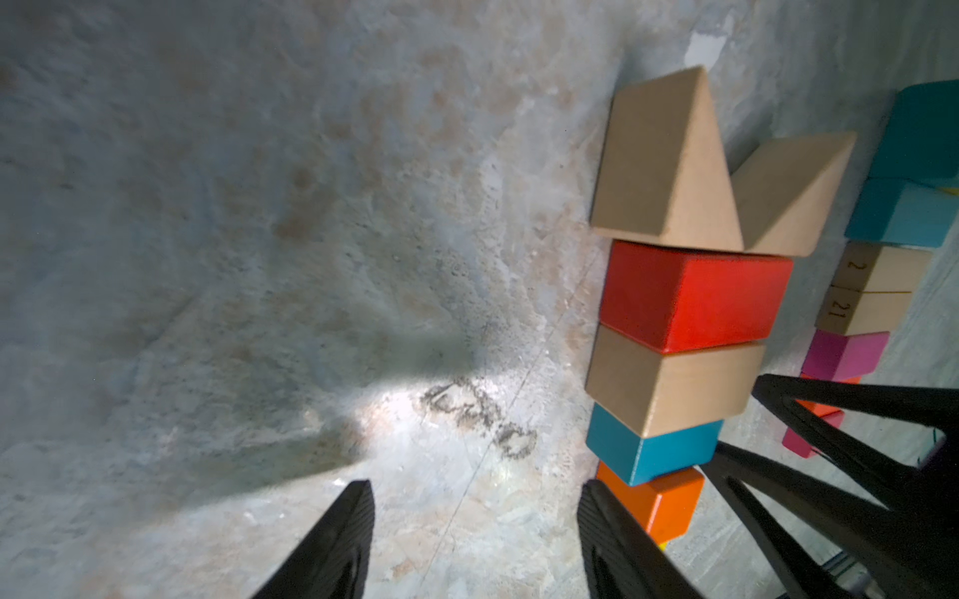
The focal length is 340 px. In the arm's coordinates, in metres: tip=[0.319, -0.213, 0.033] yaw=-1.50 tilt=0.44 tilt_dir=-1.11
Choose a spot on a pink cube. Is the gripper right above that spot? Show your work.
Pink cube: at (840, 356)
Spot straight below the gripper: (445, 440)
Error right in the image ≈ 0.240 m
Error up in the image ≈ -0.011 m (measured in the arm's xy plane; from this camera angle, the point appears above the landing spot)
Image right, in the arm's axes = (cos(yaw), sin(yaw)) = (cos(-1.50), sin(-1.50)) = (0.071, -0.997)
Image up, in the arm's axes = (-sin(yaw), cos(yaw)) = (0.997, 0.071)
Move = error right · image right + error up · image up = 0.240 · (0.071, -0.997) + (-0.011) · (0.997, 0.071) = (0.006, -0.240) m
Goal = tip + move = (0.319, -0.213) + (0.006, -0.240) = (0.325, -0.453) m
Distance to move = √(0.006² + (-0.240)²) = 0.240 m
Lined up (within 0.02 m)? 0.240 ≥ 0.02, so no
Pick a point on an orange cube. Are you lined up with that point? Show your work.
Orange cube: at (661, 502)
Spot straight below the gripper: (445, 440)
Error right in the image ≈ 0.077 m
Error up in the image ≈ -0.031 m
Image right, in the arm's axes = (cos(yaw), sin(yaw)) = (cos(-1.50), sin(-1.50)) = (0.071, -0.997)
Image up, in the arm's axes = (-sin(yaw), cos(yaw)) = (0.997, 0.071)
Move = error right · image right + error up · image up = 0.077 · (0.071, -0.997) + (-0.031) · (0.997, 0.071) = (-0.025, -0.079) m
Goal = tip + move = (0.319, -0.213) + (-0.025, -0.079) = (0.294, -0.292) m
Distance to move = √((-0.025)² + (-0.079)²) = 0.083 m
Lined up (within 0.02 m)? 0.083 ≥ 0.02, so no
